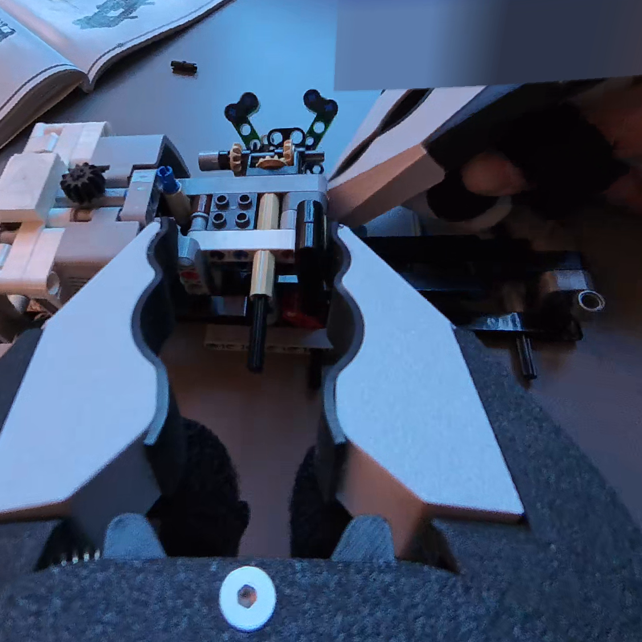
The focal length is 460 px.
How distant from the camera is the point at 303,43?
263mm

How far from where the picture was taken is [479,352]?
95 millimetres

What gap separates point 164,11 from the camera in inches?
10.99

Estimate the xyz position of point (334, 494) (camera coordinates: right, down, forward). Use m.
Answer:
(0.001, 0.028, 0.082)

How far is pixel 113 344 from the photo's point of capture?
8.5 centimetres

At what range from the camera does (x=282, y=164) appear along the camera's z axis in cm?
16.1

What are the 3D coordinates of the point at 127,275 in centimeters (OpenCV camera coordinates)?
(-4.7, -1.1, 10.2)

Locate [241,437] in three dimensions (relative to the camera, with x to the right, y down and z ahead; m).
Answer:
(-0.031, 0.041, 0.167)

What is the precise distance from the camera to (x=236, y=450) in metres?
0.165

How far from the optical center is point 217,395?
6.84 inches

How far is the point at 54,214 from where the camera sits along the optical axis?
132 mm

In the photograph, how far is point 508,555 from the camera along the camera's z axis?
6.5 cm

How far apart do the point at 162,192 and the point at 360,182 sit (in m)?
0.069
